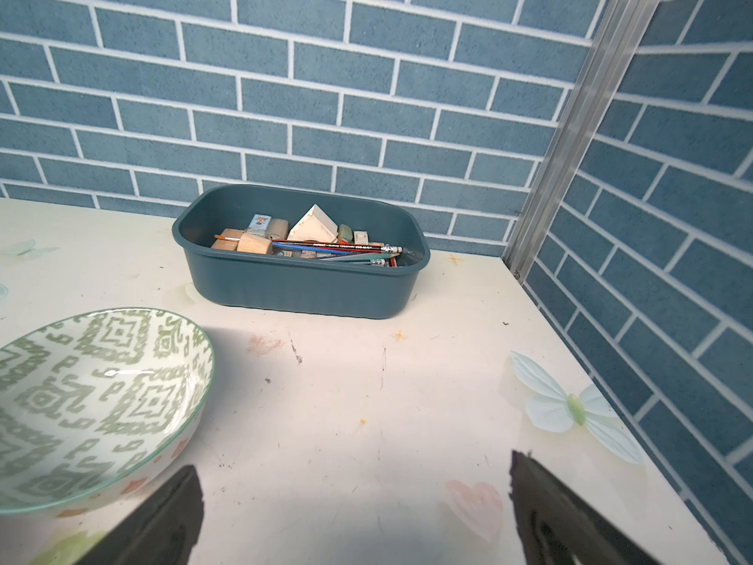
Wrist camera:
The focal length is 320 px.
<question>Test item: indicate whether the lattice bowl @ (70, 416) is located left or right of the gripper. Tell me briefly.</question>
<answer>Going by the photo, left.</answer>
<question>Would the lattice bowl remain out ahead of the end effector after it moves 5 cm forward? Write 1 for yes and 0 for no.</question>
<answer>1</answer>
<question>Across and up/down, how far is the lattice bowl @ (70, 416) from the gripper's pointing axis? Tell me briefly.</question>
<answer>Shift 17.5 cm to the left and 6.5 cm down.</answer>
